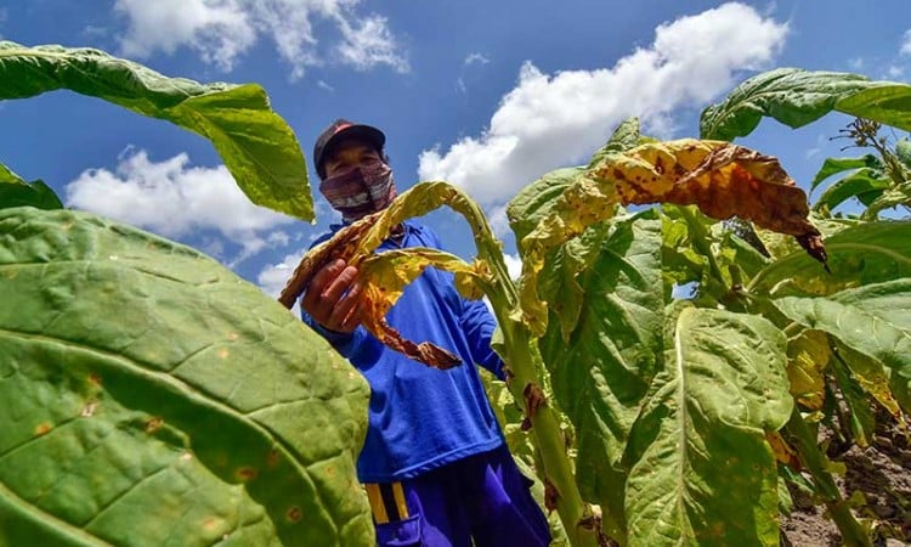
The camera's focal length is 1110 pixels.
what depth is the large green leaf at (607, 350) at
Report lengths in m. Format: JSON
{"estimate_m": 1.517}
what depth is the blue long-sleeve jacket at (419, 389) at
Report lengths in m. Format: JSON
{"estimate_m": 2.307}
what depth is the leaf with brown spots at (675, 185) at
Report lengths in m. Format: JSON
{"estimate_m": 1.524}
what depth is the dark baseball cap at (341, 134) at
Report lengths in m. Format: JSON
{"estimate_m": 2.944}
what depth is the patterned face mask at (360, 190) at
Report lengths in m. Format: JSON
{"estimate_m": 2.778}
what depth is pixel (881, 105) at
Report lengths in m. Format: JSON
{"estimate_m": 1.610}
